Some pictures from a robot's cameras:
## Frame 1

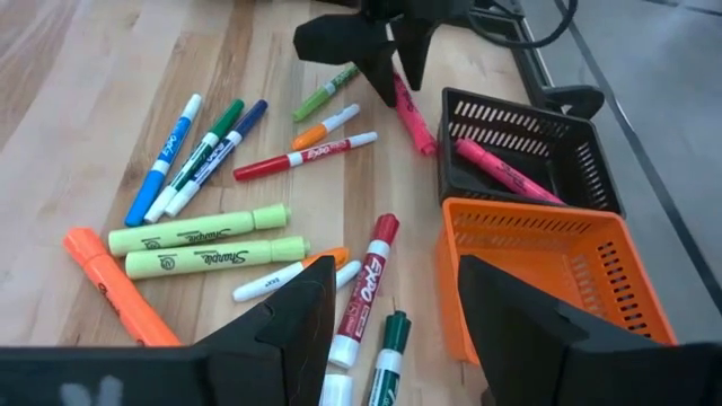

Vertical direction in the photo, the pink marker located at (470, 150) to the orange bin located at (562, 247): down.
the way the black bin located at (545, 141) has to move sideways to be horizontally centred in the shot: left.
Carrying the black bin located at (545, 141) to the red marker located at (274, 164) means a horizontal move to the left in the frame.
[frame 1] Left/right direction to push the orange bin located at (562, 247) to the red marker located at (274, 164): left.
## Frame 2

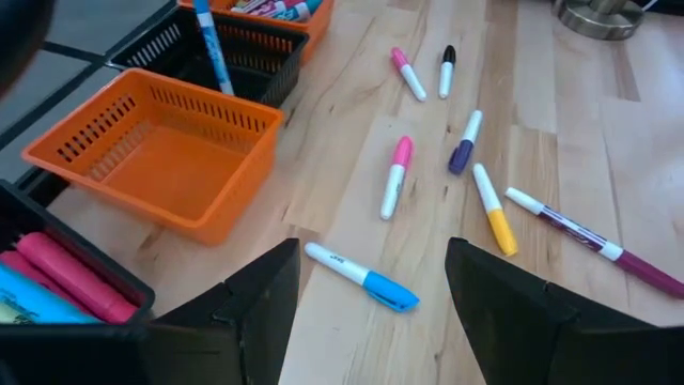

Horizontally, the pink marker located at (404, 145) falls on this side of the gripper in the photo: right
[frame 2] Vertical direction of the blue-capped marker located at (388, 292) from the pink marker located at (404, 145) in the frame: down
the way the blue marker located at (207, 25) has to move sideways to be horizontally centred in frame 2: right.
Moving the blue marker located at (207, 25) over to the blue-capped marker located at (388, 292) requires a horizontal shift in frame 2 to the right.
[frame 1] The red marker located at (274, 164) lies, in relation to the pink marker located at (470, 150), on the left side of it in the image.
